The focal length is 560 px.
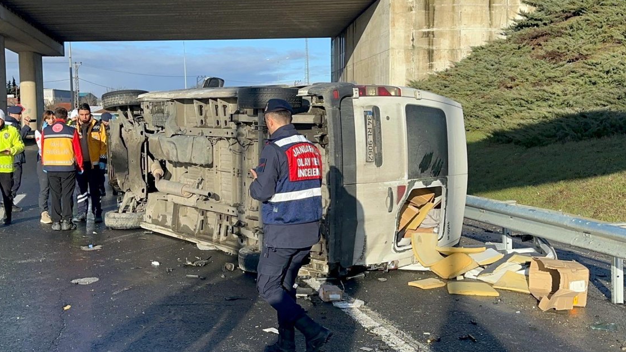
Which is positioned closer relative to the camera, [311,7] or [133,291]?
[133,291]

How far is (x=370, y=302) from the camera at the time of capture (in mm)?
4947

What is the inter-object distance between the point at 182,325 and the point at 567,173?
8.54m

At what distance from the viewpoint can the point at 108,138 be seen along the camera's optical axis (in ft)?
28.9

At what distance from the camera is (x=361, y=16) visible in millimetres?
28770

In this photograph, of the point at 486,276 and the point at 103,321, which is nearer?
the point at 103,321

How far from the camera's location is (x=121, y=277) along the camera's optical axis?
225 inches

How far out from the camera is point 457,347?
13.0 ft

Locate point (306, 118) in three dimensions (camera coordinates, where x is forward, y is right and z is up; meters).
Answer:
(5.11, -0.06, 0.52)

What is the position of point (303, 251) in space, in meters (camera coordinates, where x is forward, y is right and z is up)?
(3.83, -0.07, -0.52)

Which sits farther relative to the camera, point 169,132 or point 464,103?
point 464,103

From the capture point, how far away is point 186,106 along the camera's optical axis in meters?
7.03

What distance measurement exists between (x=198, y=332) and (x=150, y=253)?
2757 mm

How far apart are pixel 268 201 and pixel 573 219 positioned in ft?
9.52

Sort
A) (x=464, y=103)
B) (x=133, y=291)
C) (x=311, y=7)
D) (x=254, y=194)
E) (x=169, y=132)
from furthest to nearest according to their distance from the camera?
(x=311, y=7) → (x=464, y=103) → (x=169, y=132) → (x=133, y=291) → (x=254, y=194)

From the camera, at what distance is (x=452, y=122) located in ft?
19.5

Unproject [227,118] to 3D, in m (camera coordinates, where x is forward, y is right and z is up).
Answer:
(6.24, -0.96, 0.65)

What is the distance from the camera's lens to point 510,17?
2431 cm

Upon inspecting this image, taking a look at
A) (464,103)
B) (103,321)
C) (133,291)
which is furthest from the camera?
(464,103)

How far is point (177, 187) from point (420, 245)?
315cm

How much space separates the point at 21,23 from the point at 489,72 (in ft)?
70.3

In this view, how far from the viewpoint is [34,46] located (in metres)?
31.1

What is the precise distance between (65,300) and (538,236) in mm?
4413
